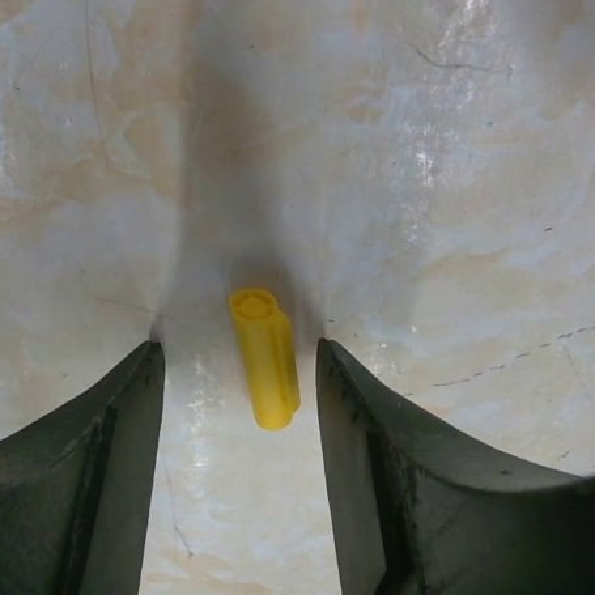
check: width of the yellow cap at (263, 326) < 1 in?
1. No
2. Yes
2. Yes

If I'm looking through this camera, how far away is the yellow cap at (263, 326)?
1. 5.4 in
2. 9.8 in
1. 5.4 in

